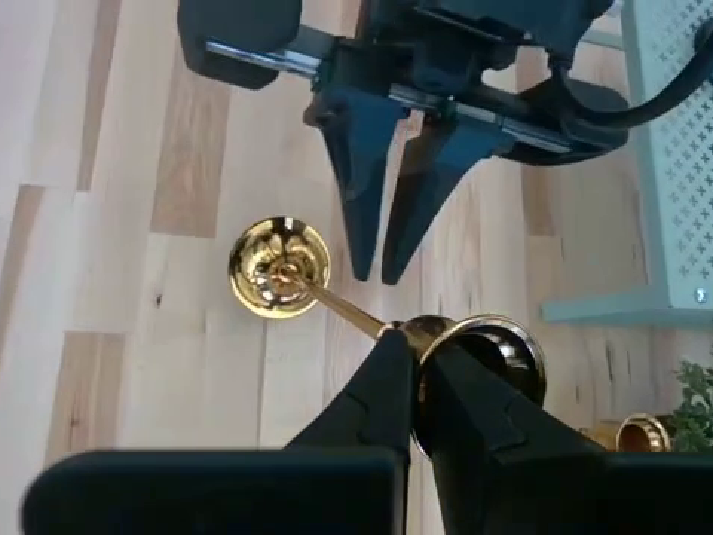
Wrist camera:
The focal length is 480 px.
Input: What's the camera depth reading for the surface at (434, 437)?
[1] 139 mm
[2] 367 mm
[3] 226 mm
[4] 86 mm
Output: 4
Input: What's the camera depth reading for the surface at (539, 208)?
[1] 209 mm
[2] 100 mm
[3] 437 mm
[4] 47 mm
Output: 3
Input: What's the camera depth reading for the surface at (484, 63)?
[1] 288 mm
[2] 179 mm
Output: 2
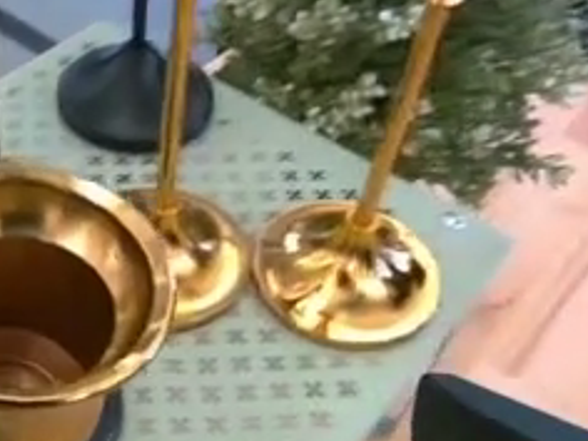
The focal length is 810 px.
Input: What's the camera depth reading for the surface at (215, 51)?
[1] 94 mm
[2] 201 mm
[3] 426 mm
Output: 3
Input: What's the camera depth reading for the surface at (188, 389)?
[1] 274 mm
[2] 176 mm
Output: 1
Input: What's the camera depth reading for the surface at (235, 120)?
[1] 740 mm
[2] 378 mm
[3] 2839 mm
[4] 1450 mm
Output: 2
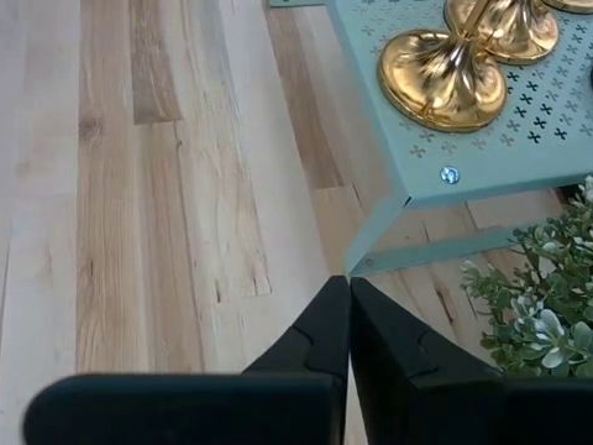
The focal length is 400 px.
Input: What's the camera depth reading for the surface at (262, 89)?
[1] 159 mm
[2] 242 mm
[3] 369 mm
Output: 3
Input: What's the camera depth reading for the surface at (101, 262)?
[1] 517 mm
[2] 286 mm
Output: 2
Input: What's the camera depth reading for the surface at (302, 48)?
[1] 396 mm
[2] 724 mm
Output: 1
